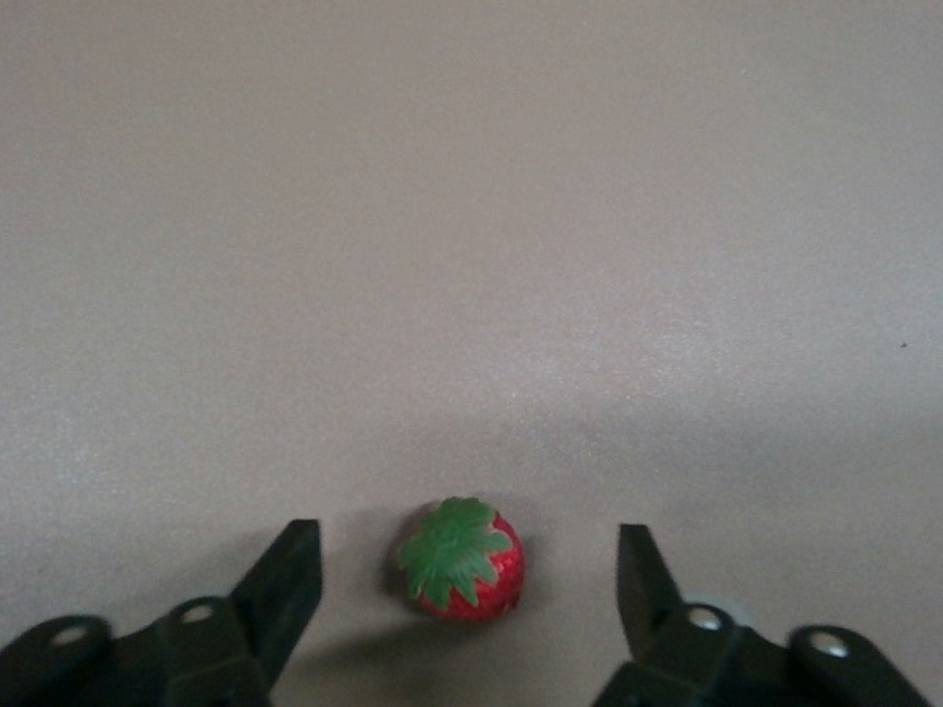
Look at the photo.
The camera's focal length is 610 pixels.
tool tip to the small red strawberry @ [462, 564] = 0.6 in
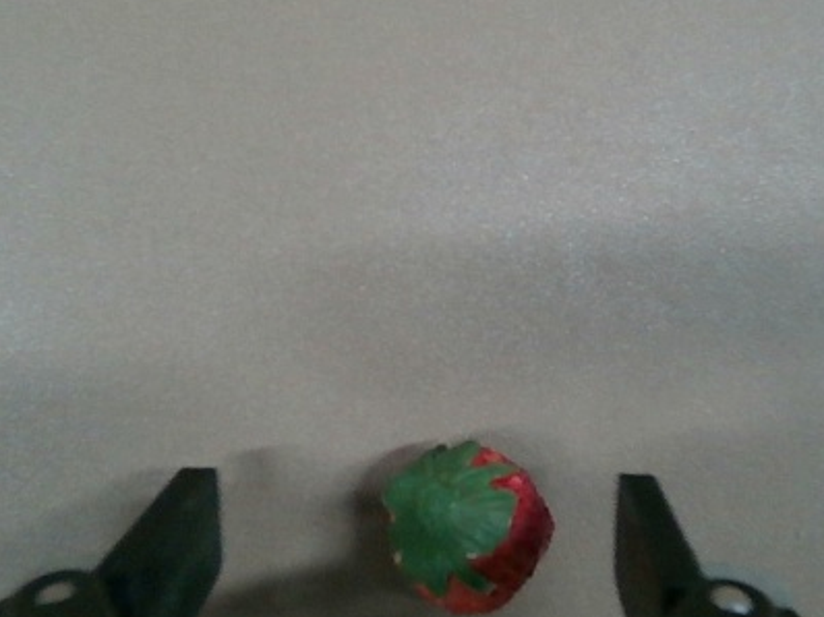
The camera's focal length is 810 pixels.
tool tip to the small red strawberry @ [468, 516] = 1.0 in
